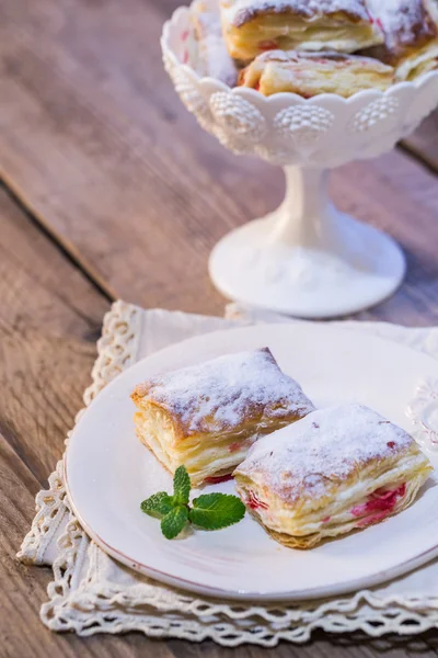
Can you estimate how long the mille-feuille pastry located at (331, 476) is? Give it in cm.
9 cm

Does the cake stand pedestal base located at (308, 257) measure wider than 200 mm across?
no

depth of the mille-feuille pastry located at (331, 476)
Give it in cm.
69 cm

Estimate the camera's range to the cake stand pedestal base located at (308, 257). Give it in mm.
932 mm

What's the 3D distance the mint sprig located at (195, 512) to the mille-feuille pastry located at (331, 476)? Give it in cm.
7 cm

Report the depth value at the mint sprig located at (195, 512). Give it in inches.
28 in

